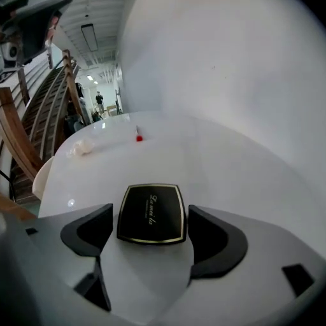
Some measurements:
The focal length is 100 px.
> What is the distance between the camera and pixel (207,125) in millimetres? Roughly is fine. Number only.
336
> Depth estimate for pixel (72,130), please. (Unit: millimetres) Roughly is fine. Number only.
1326
> Measure the straight-line distance from pixel (168,105) to pixel (137,106). (Unit: millimetres) Roughly is fine. Number only.
1015
> Now find how far pixel (72,130) is from pixel (147,71). (Unit: millimetres) Roughly is fine. Number only.
1754
> Work out how far pixel (147,71) is from the camera's viewpoint. (Unit: millimetres) Roughly is fine. Number only.
690
